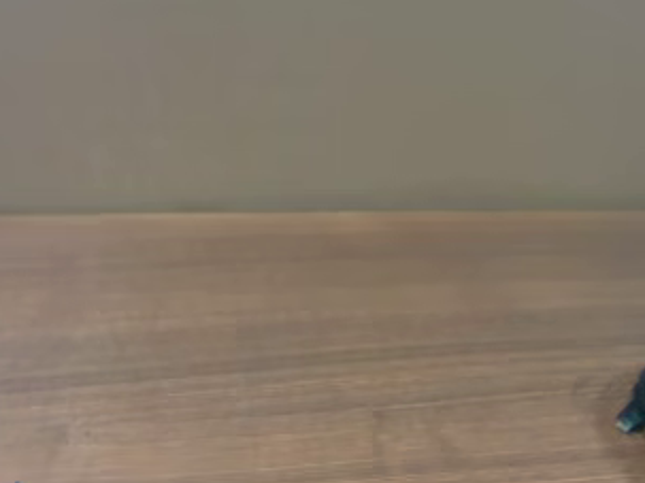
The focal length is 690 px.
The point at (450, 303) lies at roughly 49.6 centimetres from the camera.
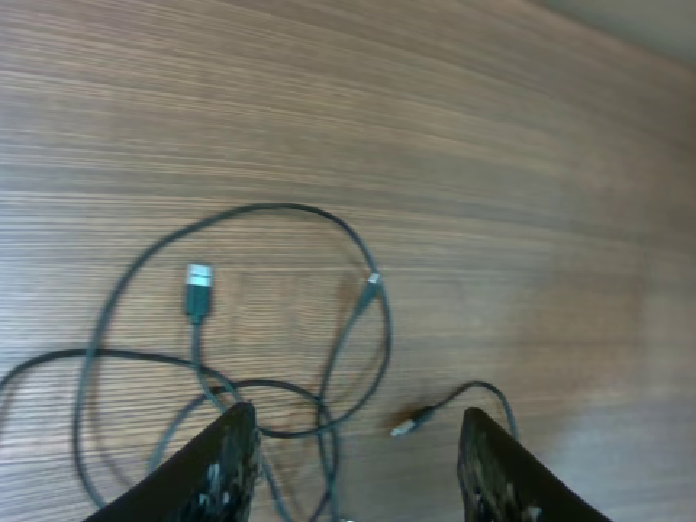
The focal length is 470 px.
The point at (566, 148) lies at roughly 43.8 centimetres from the camera.
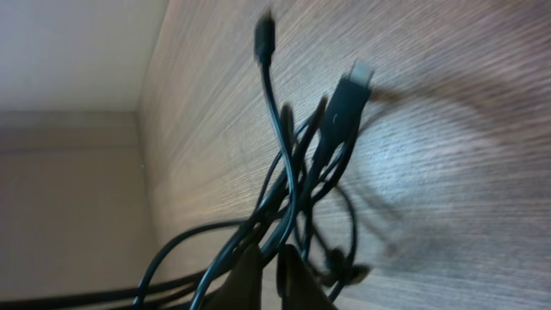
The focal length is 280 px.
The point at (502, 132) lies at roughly 12.2 centimetres from the camera.
